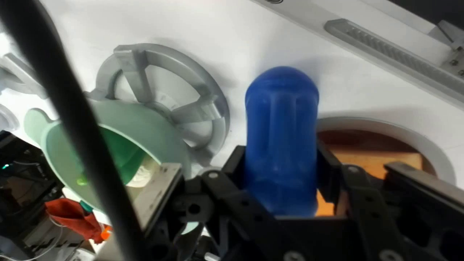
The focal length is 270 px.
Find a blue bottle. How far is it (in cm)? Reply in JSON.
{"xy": [281, 141], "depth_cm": 13.3}
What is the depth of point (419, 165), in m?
0.205
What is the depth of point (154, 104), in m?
0.229
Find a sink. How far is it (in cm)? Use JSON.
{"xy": [424, 146], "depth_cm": 20.4}
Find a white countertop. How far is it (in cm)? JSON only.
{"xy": [224, 33], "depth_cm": 19.4}
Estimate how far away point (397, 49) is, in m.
0.216
